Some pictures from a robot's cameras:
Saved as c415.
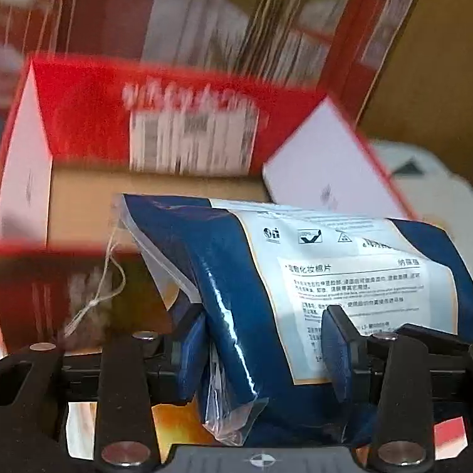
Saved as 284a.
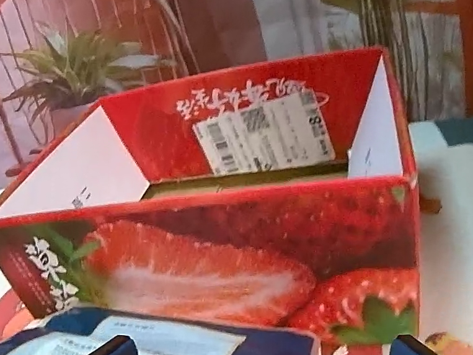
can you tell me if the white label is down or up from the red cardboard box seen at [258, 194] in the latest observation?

up

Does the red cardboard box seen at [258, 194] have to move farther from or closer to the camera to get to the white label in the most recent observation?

farther

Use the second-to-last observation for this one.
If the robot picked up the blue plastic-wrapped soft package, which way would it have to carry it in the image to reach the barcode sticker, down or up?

up

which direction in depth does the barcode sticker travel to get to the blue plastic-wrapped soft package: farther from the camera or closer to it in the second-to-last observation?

closer

